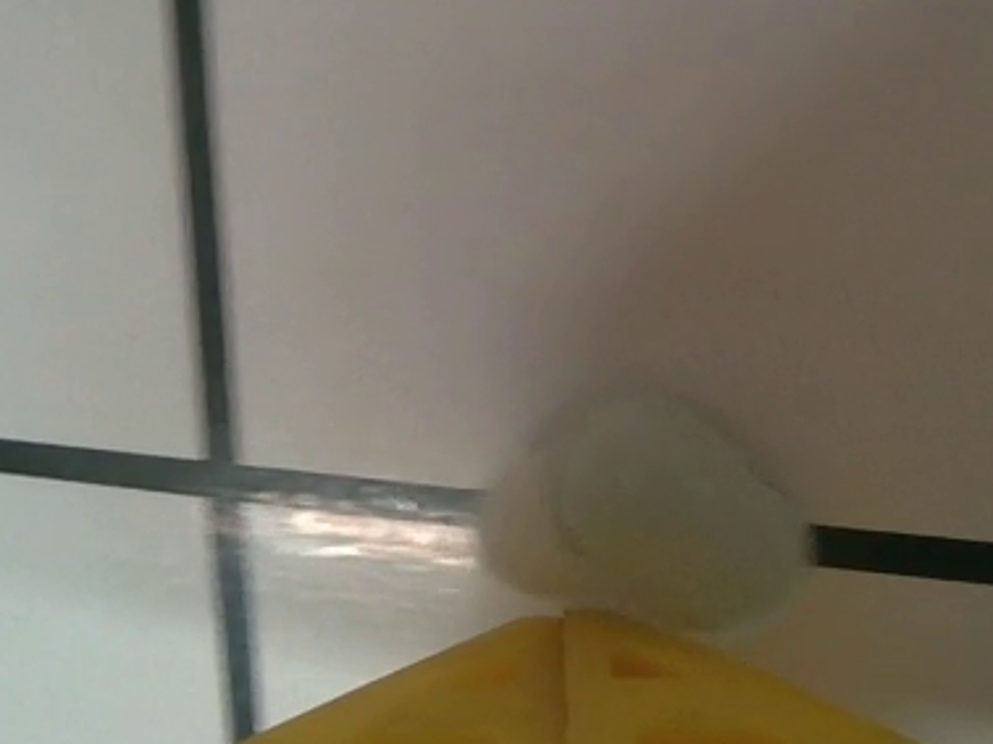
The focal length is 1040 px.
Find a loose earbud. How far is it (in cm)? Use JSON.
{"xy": [647, 511], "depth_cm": 9.3}
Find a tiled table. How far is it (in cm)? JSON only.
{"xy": [886, 46], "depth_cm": 8.0}
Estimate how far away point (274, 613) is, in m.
0.11
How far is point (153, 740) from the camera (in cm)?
11.4
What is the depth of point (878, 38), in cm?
8.0
